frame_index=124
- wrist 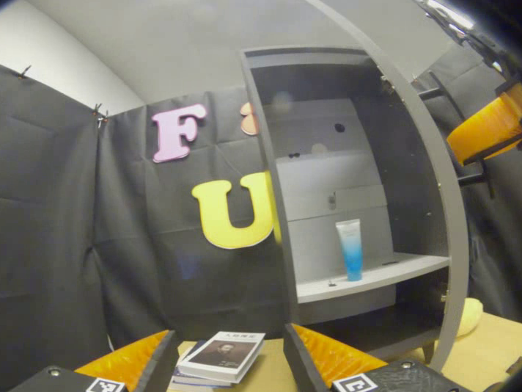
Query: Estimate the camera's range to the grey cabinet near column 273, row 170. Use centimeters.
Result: 41.7 centimetres
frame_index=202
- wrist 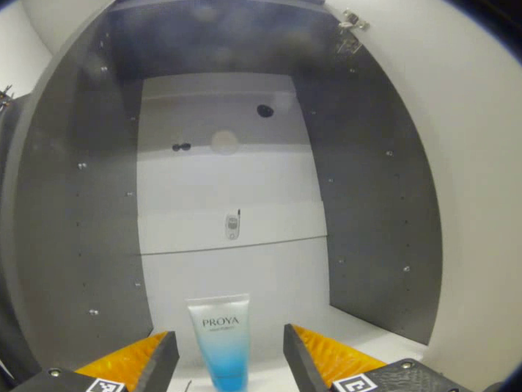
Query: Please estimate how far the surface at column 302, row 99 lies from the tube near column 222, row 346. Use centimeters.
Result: 53.8 centimetres
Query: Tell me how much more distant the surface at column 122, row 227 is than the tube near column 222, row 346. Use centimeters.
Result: 15.2 centimetres
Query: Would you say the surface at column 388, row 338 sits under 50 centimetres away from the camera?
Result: Yes
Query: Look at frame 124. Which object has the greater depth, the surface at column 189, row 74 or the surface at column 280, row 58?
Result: The surface at column 189, row 74
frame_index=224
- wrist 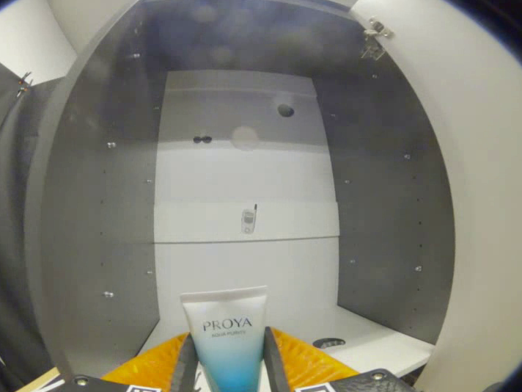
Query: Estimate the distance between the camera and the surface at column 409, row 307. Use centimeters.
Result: 23.1 centimetres
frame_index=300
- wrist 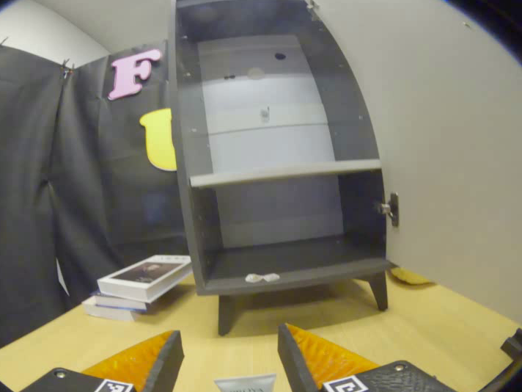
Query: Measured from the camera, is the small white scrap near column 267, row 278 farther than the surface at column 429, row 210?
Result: Yes
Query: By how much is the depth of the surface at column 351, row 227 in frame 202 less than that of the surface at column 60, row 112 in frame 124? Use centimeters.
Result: 39.1 centimetres
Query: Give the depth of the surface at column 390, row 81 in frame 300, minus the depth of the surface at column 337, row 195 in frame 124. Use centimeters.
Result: -41.8 centimetres
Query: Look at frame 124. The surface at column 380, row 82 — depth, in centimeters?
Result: 52.9 centimetres
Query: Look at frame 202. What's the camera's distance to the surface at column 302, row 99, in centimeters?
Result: 49.7 centimetres
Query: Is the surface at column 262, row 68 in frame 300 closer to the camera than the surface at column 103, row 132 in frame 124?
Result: Yes
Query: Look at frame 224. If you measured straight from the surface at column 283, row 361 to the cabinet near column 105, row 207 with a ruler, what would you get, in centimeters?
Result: 21.6 centimetres
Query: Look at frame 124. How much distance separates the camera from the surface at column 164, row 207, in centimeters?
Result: 93.2 centimetres
